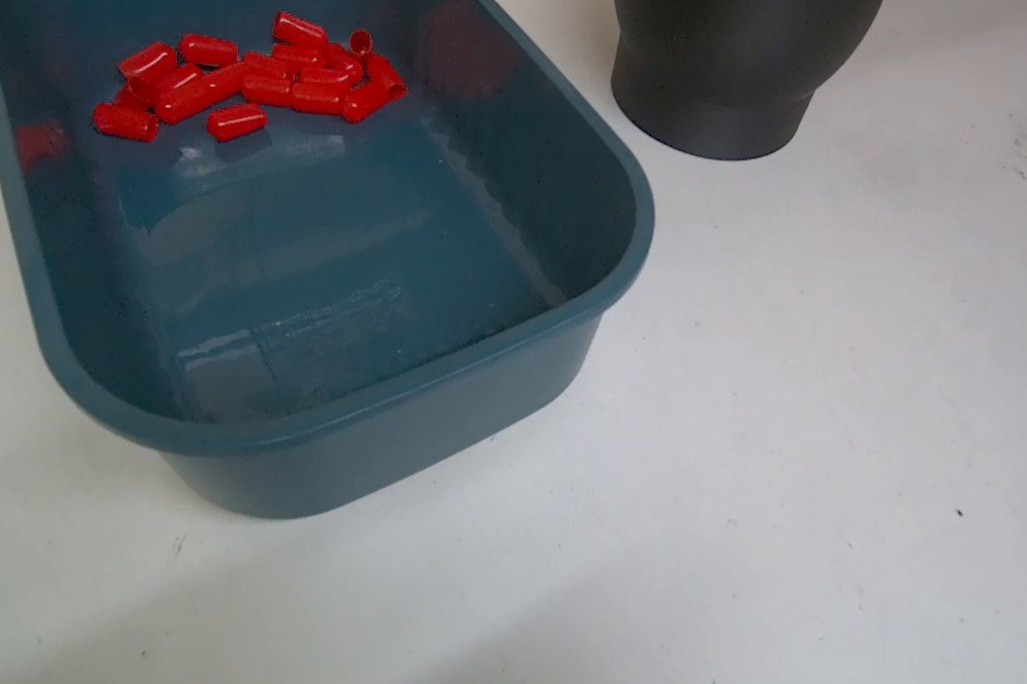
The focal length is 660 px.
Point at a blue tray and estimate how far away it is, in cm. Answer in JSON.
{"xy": [316, 297], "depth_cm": 24.4}
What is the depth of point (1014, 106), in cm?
37.0
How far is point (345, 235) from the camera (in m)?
0.263
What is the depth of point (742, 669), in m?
0.188
